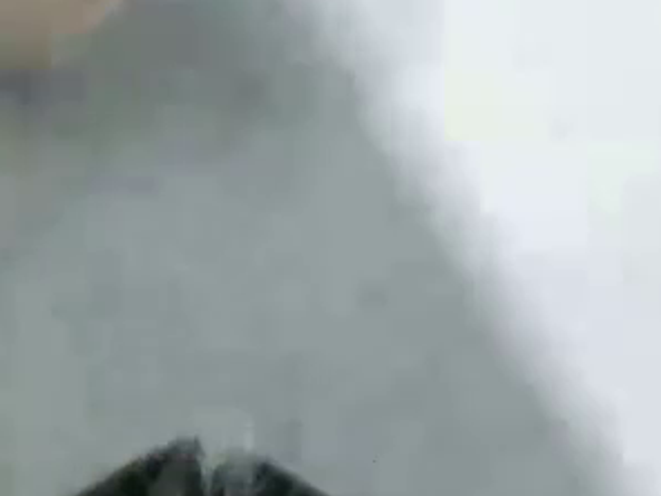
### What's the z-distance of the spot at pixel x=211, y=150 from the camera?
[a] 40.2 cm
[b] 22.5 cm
[a]

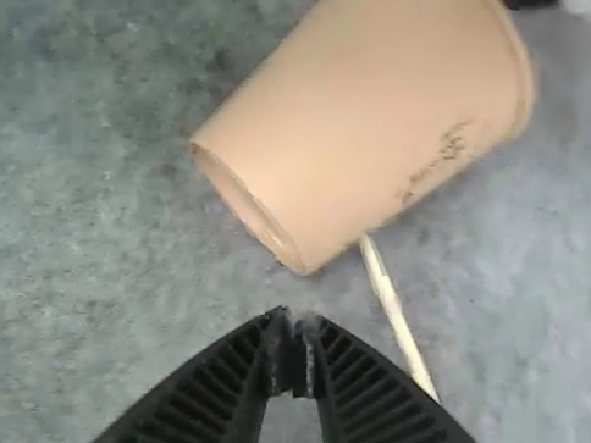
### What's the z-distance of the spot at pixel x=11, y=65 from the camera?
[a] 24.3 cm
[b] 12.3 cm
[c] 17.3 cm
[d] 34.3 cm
[c]

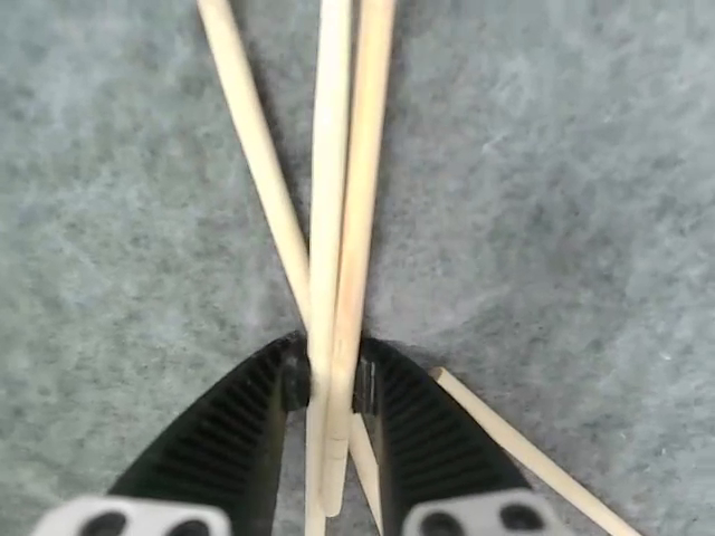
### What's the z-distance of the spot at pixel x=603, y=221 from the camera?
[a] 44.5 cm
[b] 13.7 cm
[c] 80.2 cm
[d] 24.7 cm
[b]

